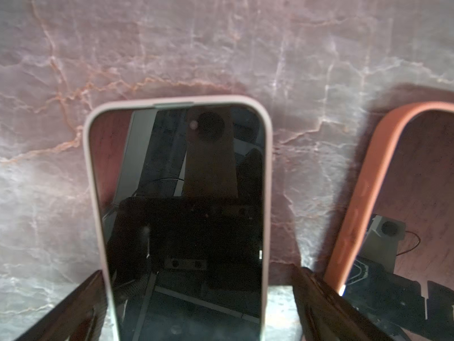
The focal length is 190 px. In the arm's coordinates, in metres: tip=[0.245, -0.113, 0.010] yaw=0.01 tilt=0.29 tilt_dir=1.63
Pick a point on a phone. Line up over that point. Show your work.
Phone: at (180, 155)
Spot straight below the gripper: (202, 277)
Gap right in the picture ≈ -0.008 m
Gap up in the picture ≈ 0.057 m
Picture right, in the arm's axes = (cos(yaw), sin(yaw)) = (cos(0.01), sin(0.01)) = (1.000, 0.010)
Picture up, in the arm's axes = (-sin(yaw), cos(yaw)) = (-0.010, 1.000)
Move = gap right · picture right + gap up · picture up = -0.008 · (1.000, 0.010) + 0.057 · (-0.010, 1.000) = (-0.009, 0.057) m
New position = tip + move = (0.245, -0.113) + (-0.009, 0.057) = (0.236, -0.056) m
Distance to move = √((-0.009)² + 0.057²) = 0.058 m
Lined up before the move (within 0.02 m)? 0.058 ≥ 0.02, so no
